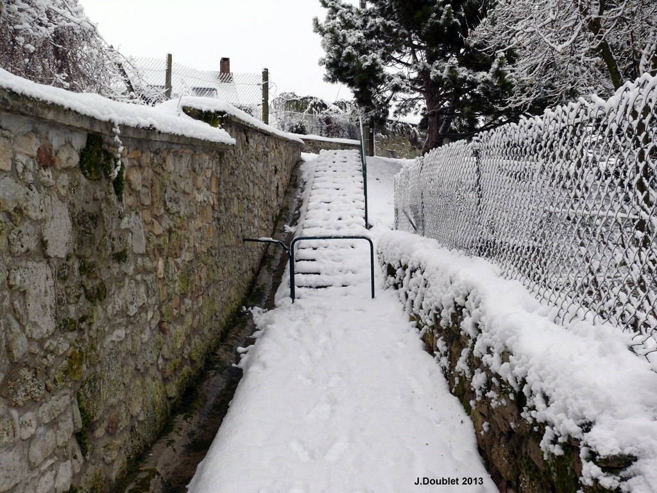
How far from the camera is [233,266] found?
4480mm

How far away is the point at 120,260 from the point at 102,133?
0.68 meters

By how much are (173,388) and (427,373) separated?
1901 millimetres

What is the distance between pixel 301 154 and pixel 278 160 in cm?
299

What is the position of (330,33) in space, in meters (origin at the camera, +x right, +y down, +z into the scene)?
(0.06, -5.28, 10.12)

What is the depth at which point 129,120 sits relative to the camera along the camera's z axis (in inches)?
87.2

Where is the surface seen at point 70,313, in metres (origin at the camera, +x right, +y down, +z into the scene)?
(-1.14, 0.30, 1.80)

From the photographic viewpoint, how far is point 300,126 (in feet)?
47.4

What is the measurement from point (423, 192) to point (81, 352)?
3.83m

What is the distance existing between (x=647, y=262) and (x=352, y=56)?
9531 millimetres

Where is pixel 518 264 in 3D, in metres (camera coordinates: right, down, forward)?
(1.16, 0.11, 2.48)

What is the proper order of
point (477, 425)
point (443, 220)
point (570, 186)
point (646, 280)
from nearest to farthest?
1. point (646, 280)
2. point (570, 186)
3. point (477, 425)
4. point (443, 220)

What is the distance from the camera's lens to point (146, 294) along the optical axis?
2.55 meters

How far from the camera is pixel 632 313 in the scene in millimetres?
1606

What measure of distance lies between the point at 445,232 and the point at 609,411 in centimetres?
265

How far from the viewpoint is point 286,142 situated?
8.14 m

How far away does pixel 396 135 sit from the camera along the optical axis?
51.5ft

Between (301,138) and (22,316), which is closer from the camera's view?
(22,316)

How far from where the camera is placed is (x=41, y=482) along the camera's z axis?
1562mm

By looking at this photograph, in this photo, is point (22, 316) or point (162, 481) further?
point (162, 481)

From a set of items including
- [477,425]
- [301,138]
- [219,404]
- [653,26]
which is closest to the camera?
[477,425]

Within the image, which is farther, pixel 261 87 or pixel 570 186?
pixel 261 87

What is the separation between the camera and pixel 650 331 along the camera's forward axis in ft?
4.75
